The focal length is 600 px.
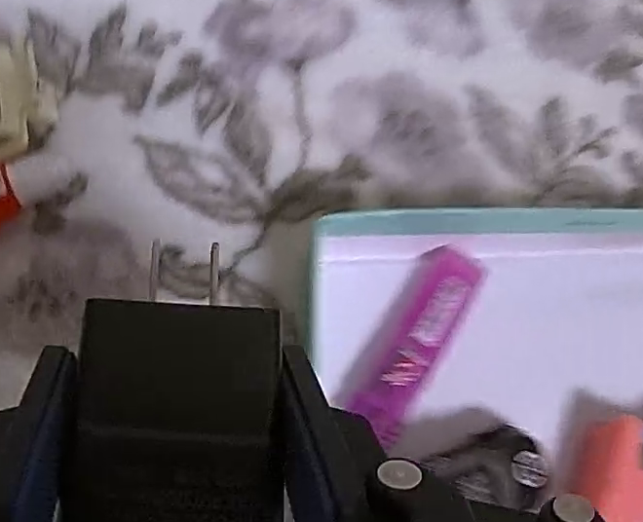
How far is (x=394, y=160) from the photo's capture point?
9.64 inches

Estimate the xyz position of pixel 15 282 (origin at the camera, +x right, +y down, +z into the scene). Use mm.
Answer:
(-116, 10, 209)

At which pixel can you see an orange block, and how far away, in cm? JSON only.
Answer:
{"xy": [618, 477], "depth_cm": 18.6}

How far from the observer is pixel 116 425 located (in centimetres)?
9.5

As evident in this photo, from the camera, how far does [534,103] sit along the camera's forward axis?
0.26m

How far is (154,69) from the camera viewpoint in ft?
0.81

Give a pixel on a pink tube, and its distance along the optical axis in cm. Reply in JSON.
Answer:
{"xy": [423, 332], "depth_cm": 20.8}

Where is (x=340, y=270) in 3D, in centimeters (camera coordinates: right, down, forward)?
(0.7, 0.3, 22.3)

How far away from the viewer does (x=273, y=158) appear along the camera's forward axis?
0.24 metres

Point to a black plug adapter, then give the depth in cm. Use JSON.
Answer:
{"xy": [174, 443], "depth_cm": 9.6}

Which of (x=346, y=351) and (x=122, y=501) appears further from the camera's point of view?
(x=346, y=351)

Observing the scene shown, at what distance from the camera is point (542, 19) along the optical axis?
0.28 metres

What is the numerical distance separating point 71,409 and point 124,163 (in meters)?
0.15

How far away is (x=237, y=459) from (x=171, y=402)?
15 millimetres

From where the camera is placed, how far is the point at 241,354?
0.348ft

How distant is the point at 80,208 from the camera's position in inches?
8.76

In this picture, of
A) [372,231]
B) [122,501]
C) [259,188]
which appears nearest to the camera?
[122,501]

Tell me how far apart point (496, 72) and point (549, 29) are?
0.167 feet

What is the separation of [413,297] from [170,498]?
140 millimetres

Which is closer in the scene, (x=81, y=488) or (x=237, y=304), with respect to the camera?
(x=81, y=488)
